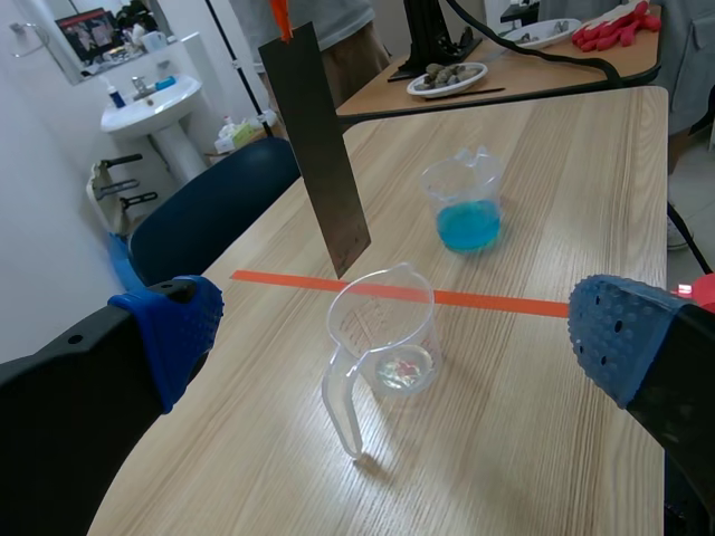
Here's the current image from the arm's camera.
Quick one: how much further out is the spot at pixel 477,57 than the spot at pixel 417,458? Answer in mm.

738 mm

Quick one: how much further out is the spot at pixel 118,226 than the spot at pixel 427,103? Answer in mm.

1246 mm

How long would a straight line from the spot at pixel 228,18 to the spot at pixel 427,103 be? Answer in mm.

1614 mm

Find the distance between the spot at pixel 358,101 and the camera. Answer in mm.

1115 mm

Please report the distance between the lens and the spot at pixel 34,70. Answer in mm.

2096 mm

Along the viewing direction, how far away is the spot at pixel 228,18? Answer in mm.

2076 mm

